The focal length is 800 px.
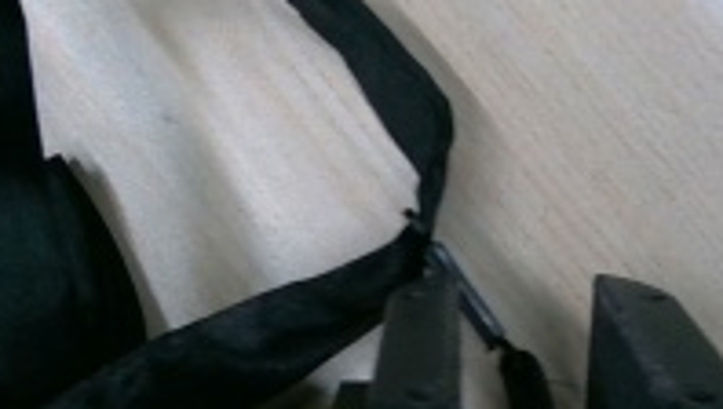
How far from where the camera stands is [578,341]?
11.7 centimetres

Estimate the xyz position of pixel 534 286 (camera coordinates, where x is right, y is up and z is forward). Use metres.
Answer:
(0.027, -0.013, 0.119)

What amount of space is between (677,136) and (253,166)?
0.07 metres

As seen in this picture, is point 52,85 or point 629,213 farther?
point 52,85

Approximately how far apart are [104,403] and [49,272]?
3.1 cm

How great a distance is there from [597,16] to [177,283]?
0.08 m

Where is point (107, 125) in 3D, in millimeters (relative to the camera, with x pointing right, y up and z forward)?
(-41, 12, 138)

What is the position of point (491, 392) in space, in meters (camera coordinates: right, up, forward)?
(0.020, -0.029, 0.119)

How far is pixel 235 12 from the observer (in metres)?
0.13

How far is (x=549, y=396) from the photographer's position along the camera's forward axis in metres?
0.12

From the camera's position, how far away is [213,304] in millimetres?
132

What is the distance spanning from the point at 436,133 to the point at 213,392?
0.05 m

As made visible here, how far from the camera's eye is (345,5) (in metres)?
0.13

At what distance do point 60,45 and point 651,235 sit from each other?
0.10 m

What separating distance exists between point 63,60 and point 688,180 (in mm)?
103

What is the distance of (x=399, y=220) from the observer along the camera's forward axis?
125 millimetres

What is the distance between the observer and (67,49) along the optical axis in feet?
0.46

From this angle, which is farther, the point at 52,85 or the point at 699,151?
the point at 52,85

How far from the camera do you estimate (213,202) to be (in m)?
0.13

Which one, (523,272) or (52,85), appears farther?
(52,85)

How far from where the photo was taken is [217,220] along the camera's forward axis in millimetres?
132
